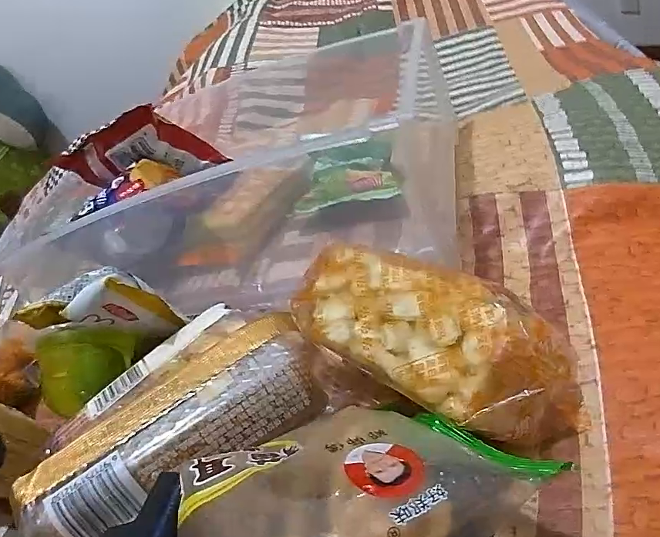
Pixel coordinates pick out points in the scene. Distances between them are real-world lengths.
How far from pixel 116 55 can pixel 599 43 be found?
1.578 m

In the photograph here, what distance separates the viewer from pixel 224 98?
12.16 inches

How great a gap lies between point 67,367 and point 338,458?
15.3 centimetres

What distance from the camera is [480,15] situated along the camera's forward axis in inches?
20.76

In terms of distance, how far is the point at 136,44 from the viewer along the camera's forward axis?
1.449 metres

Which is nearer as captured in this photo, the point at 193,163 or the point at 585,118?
the point at 585,118

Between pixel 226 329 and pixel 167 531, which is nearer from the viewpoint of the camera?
pixel 167 531

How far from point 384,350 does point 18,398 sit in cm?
22.3

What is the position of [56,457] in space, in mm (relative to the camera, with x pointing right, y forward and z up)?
(-87, 125, -57)

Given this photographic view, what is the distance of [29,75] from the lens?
4.781 feet

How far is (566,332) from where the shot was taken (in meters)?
0.149

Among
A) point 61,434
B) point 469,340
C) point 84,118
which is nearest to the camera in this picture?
point 469,340

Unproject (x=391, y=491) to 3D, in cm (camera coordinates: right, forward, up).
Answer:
(1.2, 8.1, -4.1)

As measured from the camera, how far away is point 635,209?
0.184 m

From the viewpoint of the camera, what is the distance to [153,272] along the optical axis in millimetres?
214

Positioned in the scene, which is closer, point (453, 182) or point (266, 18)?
point (453, 182)

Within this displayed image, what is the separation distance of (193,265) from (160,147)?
104 millimetres

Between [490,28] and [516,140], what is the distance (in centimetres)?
35.6

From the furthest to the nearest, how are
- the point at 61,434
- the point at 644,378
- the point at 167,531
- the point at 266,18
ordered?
the point at 266,18, the point at 61,434, the point at 644,378, the point at 167,531

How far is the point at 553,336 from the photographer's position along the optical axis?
4.36 inches

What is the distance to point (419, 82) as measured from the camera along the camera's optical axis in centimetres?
16.9

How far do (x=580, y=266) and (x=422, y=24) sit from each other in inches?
6.28

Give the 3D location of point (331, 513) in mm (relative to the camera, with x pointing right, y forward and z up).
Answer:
(1, 79, -44)
